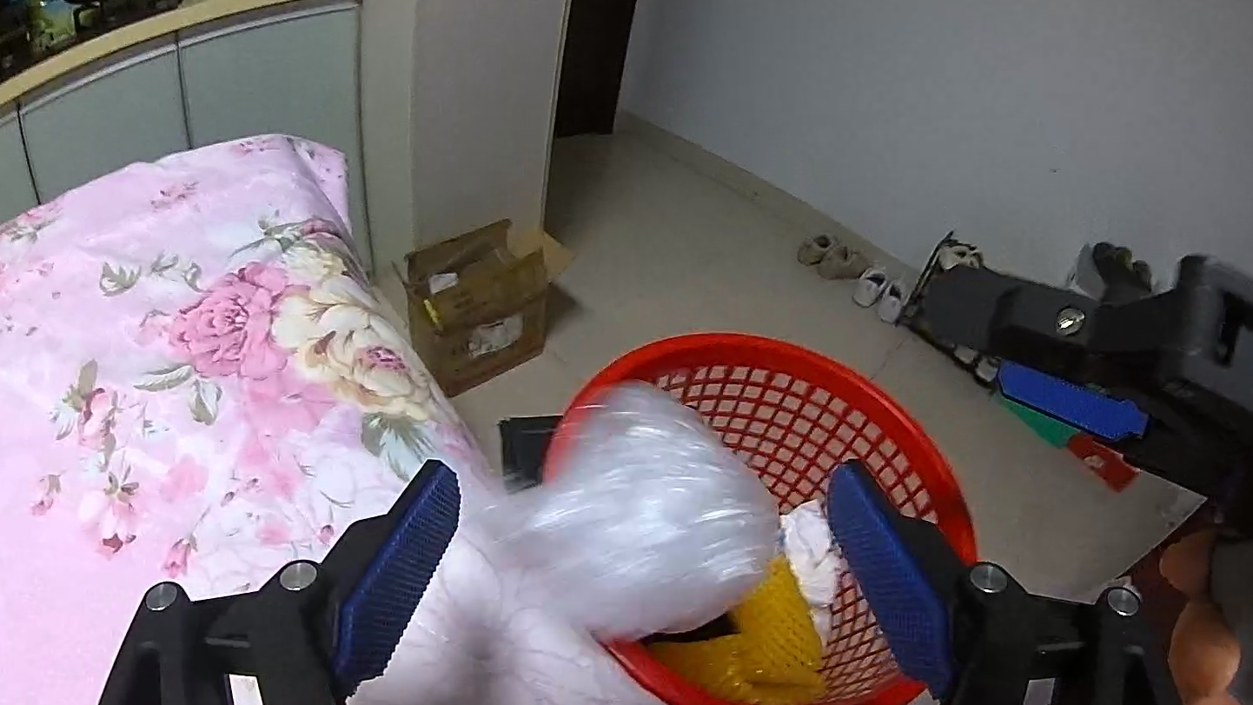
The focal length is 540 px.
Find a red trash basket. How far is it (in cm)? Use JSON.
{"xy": [796, 412], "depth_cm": 30.4}
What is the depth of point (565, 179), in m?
1.88
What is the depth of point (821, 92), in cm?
168.1
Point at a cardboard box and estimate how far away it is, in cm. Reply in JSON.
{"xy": [477, 290], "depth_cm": 94.9}
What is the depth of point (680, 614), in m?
0.15
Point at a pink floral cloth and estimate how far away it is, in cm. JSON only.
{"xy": [183, 384], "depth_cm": 16.4}
